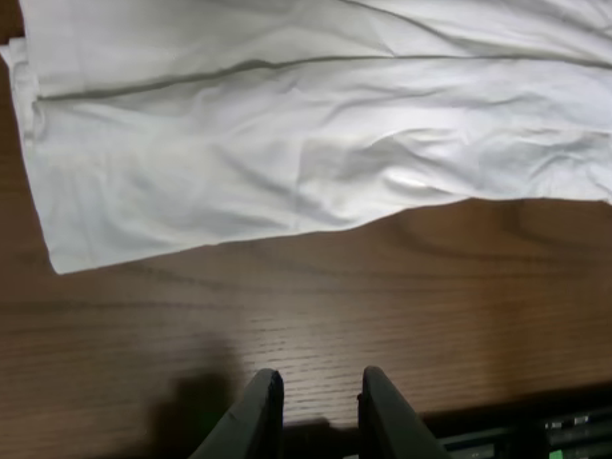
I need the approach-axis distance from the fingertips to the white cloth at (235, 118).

Around 0.188 m to go.

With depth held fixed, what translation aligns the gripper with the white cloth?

I'd say 0.044 m to the left and 0.023 m up.

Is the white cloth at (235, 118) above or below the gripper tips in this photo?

In the photo, the white cloth at (235, 118) is above the gripper tips.

